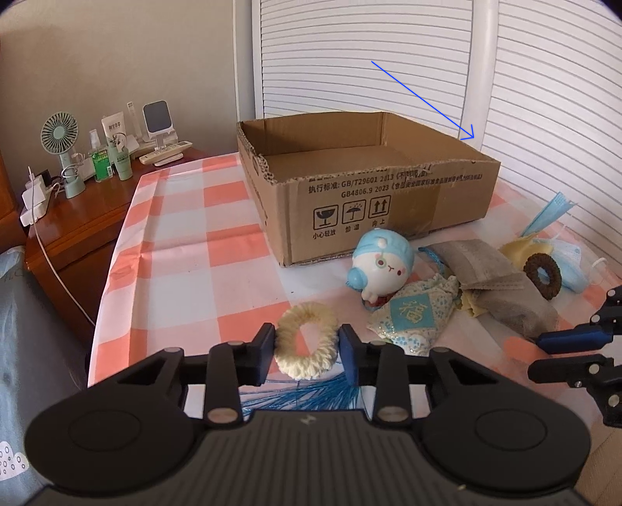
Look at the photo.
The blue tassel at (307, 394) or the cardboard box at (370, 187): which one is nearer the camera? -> The blue tassel is closest.
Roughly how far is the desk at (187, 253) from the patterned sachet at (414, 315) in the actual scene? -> Looks like 20.1 cm.
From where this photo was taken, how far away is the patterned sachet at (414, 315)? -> Roughly 17.9 cm from the viewpoint.
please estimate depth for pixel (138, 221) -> 30.5 cm or so.
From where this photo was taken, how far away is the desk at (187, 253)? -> The depth is 25.4 cm.
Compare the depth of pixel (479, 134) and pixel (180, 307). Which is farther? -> I think pixel (479, 134).
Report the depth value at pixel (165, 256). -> Maybe 24.9 cm.
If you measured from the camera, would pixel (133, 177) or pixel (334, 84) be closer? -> Pixel (133, 177).
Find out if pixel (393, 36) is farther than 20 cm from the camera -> yes
